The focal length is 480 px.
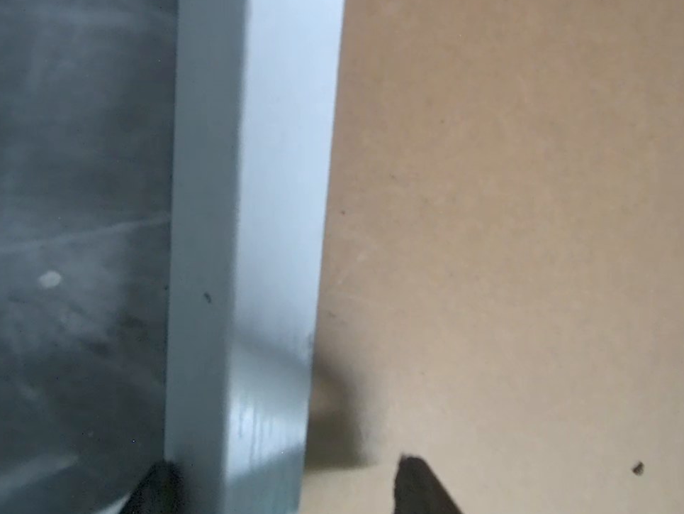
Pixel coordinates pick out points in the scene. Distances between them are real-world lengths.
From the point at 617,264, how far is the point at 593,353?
24 millimetres

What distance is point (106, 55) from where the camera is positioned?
7.4 cm

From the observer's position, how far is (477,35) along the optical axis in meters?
0.095

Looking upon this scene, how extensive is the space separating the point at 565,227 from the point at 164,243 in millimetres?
97

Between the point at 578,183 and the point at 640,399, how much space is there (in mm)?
79

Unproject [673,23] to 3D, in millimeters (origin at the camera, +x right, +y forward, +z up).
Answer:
(85, 128, 57)

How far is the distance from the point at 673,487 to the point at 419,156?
0.545ft

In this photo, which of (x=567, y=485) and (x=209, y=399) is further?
(x=567, y=485)

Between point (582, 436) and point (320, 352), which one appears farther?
point (582, 436)

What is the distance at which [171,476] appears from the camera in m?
0.089

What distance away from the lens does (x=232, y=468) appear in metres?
0.080

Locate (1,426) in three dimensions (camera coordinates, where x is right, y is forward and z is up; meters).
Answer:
(-0.058, 0.078, -0.027)

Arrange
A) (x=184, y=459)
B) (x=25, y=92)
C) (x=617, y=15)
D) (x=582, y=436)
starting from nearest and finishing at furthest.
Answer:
(x=25, y=92)
(x=184, y=459)
(x=617, y=15)
(x=582, y=436)

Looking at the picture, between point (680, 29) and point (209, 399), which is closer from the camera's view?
point (209, 399)

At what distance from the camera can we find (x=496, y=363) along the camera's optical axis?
0.125 metres

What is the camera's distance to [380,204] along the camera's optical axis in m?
0.096

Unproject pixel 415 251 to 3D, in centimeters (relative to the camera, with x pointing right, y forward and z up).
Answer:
(1.5, 10.4, 0.1)

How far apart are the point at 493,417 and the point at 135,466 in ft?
0.287

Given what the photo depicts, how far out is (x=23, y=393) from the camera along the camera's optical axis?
0.079 metres

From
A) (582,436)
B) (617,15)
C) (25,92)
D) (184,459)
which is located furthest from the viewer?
(582,436)

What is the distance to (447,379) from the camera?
12.0 cm

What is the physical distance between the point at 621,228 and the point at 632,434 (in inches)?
2.69

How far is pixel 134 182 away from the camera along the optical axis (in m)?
0.082
